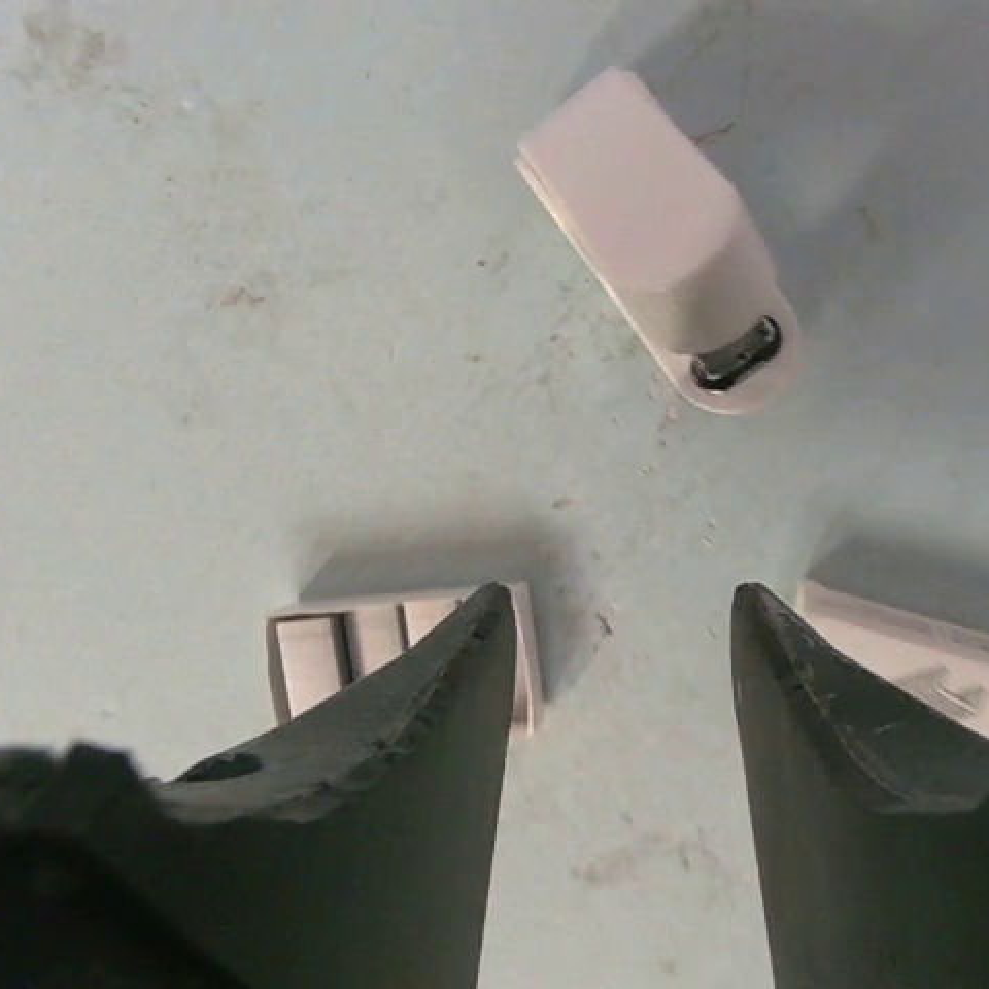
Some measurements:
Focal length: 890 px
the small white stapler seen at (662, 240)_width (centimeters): 2.2
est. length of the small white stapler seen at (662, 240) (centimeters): 7.0
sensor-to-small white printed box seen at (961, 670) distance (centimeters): 16.7
